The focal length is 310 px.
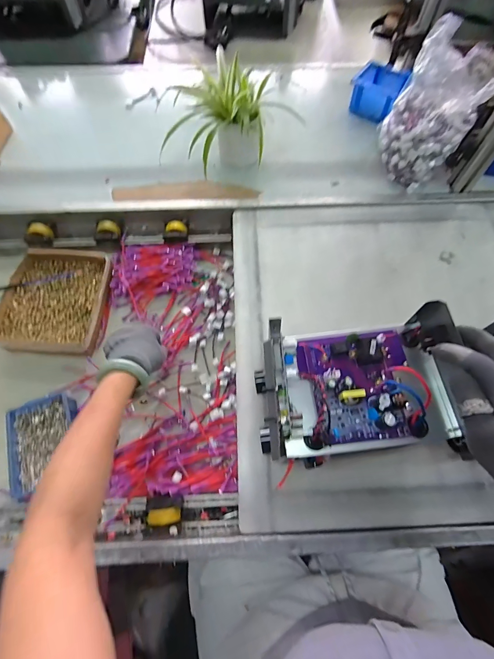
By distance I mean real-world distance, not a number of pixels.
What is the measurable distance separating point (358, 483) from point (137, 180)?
2.397 ft

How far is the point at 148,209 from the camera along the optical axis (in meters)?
0.68

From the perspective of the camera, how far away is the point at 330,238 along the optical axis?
63.8 cm

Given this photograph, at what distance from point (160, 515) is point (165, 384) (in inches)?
8.61

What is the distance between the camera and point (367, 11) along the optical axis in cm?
119.1

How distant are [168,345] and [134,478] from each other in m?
0.24

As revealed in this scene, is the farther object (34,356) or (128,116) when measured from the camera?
(128,116)

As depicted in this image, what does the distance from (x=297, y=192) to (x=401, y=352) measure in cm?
44.2

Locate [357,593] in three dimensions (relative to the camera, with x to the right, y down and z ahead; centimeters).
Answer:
(15.3, 36.6, 41.0)

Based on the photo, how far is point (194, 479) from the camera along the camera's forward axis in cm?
49.9

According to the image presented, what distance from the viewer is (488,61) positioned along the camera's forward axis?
532 mm

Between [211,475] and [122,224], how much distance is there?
554 millimetres

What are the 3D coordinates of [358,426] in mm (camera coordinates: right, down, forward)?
(127, 110, 342)

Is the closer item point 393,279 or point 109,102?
point 393,279

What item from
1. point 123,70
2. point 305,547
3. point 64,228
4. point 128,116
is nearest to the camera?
point 305,547

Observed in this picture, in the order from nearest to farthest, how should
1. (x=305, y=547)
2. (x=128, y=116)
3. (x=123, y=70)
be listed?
(x=305, y=547) → (x=128, y=116) → (x=123, y=70)

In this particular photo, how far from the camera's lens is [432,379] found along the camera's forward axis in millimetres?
377

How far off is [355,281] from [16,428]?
0.66m

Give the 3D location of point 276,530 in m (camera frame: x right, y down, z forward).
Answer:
(0.043, 0.284, 0.423)

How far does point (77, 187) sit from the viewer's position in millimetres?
700

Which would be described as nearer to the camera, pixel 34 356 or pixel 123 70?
pixel 34 356

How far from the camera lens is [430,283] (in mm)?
571

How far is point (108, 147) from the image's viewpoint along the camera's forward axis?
30.46 inches
